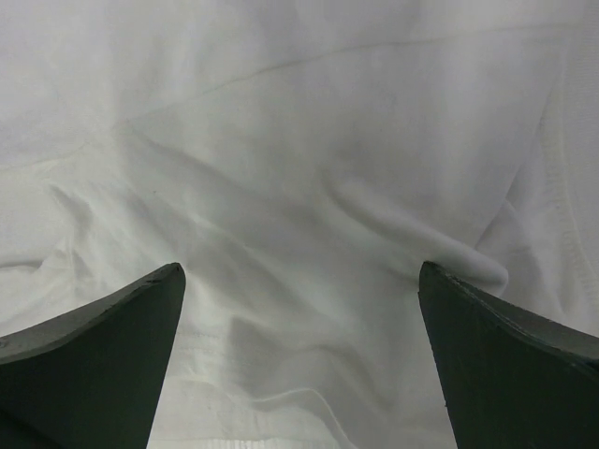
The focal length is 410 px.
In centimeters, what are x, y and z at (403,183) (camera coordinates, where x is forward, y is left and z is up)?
(15.2, -3.9, 1.5)

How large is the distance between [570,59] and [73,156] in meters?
0.20

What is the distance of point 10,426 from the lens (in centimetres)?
6.4

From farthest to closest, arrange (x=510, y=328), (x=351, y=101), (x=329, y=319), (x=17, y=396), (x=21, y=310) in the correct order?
(x=21, y=310), (x=329, y=319), (x=351, y=101), (x=510, y=328), (x=17, y=396)

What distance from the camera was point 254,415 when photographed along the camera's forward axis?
18.9 cm

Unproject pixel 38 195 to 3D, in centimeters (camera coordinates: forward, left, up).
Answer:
(18.3, 11.8, 1.3)

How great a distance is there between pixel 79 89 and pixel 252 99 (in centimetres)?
7.5

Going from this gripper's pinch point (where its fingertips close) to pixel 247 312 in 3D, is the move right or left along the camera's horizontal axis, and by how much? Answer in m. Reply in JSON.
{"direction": "left", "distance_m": 0.023}

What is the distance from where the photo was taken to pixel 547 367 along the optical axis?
71mm

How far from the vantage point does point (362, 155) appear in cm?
15.2

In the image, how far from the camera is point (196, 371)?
189mm

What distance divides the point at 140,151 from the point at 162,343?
3.28 inches

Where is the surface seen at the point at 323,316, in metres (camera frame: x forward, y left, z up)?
(0.170, -0.010, -0.039)

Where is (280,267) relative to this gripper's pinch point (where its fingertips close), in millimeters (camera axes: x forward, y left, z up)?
(19, 9, 0)

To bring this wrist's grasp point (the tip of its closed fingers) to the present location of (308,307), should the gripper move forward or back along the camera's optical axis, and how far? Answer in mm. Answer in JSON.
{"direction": "forward", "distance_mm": 21}

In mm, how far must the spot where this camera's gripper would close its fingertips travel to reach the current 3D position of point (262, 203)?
34

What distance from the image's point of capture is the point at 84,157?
0.17 meters

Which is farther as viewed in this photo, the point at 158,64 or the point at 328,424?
the point at 328,424

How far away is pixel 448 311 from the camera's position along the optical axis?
0.388ft

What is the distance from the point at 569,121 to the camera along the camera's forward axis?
0.14 m

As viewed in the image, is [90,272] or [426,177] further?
[90,272]

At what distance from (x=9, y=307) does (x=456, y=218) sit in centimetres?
21.4

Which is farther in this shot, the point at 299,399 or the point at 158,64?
the point at 299,399

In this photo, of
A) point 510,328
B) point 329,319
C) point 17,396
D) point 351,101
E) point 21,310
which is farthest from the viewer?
point 21,310

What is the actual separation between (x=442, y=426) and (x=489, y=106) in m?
0.13

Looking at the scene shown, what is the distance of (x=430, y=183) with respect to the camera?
0.15 meters

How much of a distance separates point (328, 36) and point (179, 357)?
15.3cm
